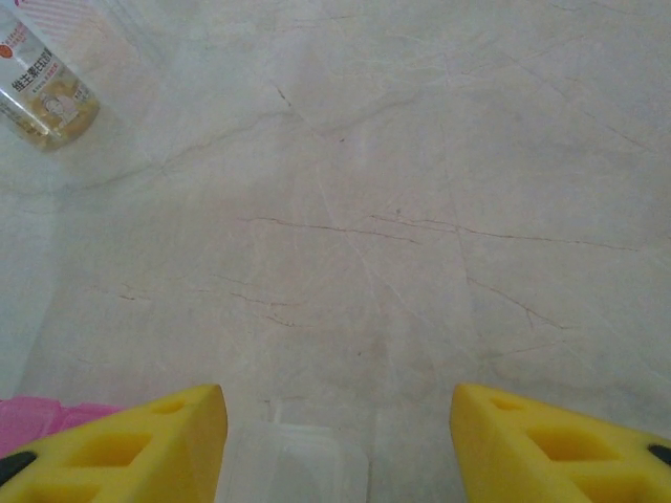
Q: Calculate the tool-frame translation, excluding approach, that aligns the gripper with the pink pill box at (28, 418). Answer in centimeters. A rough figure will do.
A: Left 11 centimeters; down 5 centimeters
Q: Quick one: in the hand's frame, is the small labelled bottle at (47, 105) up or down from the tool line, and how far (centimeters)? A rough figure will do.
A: Up 5 centimeters
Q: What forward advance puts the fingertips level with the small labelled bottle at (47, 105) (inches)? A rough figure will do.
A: ~7 inches
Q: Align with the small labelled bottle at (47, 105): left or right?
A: Left
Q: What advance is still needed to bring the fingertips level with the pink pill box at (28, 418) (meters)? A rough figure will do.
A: ~0.04 meters
